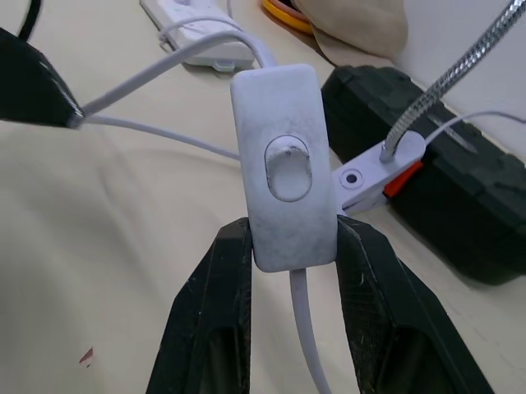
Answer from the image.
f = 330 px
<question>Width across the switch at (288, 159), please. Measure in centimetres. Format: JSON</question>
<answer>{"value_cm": 1.1}</answer>
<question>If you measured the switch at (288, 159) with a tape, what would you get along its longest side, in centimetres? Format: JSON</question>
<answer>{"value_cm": 1.8}</answer>
